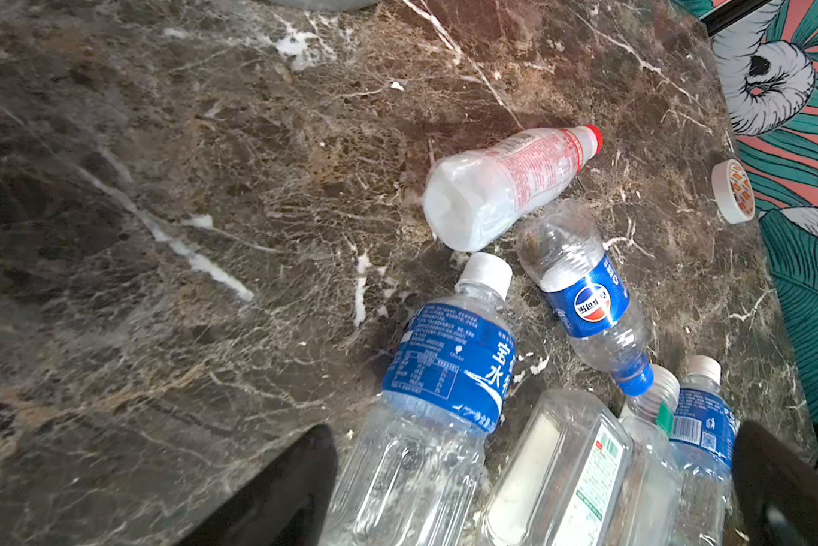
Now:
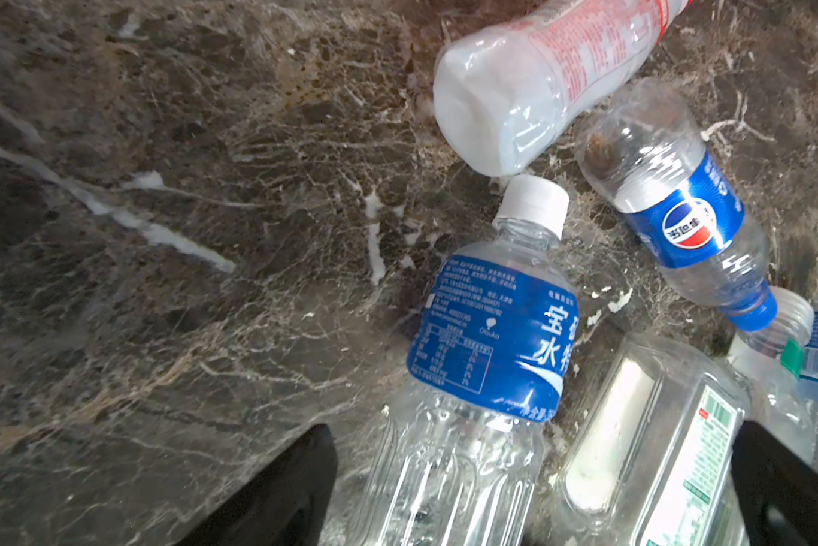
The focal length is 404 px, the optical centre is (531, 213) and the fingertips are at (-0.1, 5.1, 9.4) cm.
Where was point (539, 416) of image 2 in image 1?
[485, 424]
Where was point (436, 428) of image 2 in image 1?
[412, 425]
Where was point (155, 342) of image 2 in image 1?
[178, 349]
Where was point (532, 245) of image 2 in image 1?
[484, 303]
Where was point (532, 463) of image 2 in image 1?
[477, 463]
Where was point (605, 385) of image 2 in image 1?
[524, 435]
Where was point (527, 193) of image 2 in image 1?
[483, 265]
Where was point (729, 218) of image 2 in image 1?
[619, 302]
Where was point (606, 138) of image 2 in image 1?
[538, 236]
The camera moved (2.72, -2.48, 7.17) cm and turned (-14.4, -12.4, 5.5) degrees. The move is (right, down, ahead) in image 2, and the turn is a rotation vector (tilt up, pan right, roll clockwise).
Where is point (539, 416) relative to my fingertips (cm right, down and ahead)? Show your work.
Match in image 1: (485, 424)
Lens distortion: small
Corrected for the turn = (485, 424) rotated by (14.4, 12.4, -5.5) degrees = (587, 307)
Disparity in y = 307 − 416 = -109 px
Pixels from centre = 307 − 213 = 94 px
Depth = (focal length × move down − pixels from centre × move ahead) ÷ disparity = (404 × (-2.48) − 94 × 7.17) ÷ (-109) = (-1001.92 − 673.98) ÷ (-109) = -1675.9 ÷ (-109) = 15.4 cm
Right of the camera ≈ 0.3 cm
Down from the camera ≈ 7.2 cm
From the fingertips = (right, down, depth) − fingertips = (0.3, 7.2, 15.4) − (-0.1, 5.1, 9.4) = (0.4, 2.1, 6.0) cm
Is that point where the fingertips would close? no
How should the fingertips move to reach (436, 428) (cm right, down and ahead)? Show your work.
Match in image 1: (412, 425)
Lens distortion: small
Corrected for the turn = (412, 425) rotated by (14.4, 12.4, -5.5) degrees = (523, 309)
Disparity in y = 309 − 428 = -119 px
Pixels from centre = 309 − 213 = 96 px
Depth = (focal length × move down − pixels from centre × move ahead) ÷ disparity = (404 × (-2.48) − 96 × 7.17) ÷ (-119) = (-1001.92 − 688.32) ÷ (-119) = -1690.24 ÷ (-119) = 14.2 cm
Right of the camera ≈ -3.3 cm
Down from the camera ≈ 7.1 cm
From the fingertips = (right, down, depth) − fingertips = (-3.3, 7.1, 14.2) − (-0.1, 5.1, 9.4) = (-3.2, 2.0, 4.8) cm
Is that point where the fingertips would close? no
